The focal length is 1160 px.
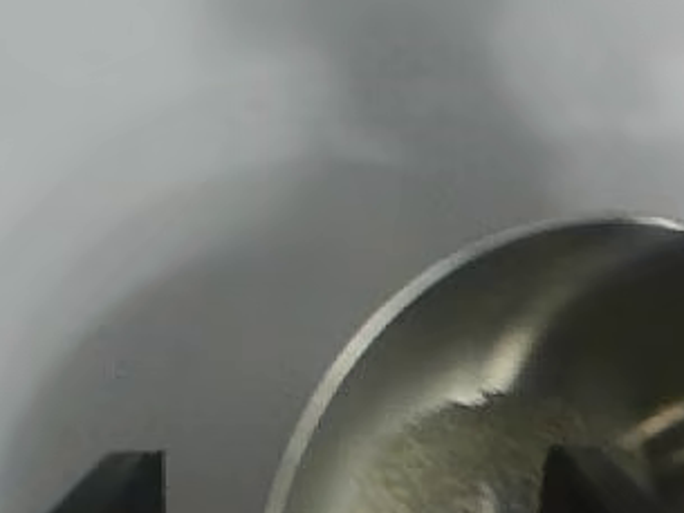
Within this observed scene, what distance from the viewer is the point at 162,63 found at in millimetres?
403

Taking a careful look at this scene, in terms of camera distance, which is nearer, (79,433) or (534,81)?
(79,433)

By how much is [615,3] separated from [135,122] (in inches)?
7.81

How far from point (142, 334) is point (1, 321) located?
4.4 centimetres

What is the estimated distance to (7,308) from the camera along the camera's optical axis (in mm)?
368

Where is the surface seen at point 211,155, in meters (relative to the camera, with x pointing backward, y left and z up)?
(-0.399, 0.045, 0.035)

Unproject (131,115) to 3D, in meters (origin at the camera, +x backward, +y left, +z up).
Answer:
(-0.395, 0.071, 0.048)

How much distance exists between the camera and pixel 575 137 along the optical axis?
43.9cm

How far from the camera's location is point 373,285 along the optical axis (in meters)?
0.40

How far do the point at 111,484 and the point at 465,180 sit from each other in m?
0.32

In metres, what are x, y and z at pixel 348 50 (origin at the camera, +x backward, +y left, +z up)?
(-0.424, -0.002, 0.075)

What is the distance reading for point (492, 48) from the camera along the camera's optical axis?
17.34 inches

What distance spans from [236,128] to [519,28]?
12.1 cm

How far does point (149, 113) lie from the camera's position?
39.7 cm

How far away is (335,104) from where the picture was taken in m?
0.42

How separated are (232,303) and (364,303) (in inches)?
1.82

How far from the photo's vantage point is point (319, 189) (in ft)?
1.33

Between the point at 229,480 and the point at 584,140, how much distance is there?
0.18m

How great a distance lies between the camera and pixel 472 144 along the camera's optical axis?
1.400ft
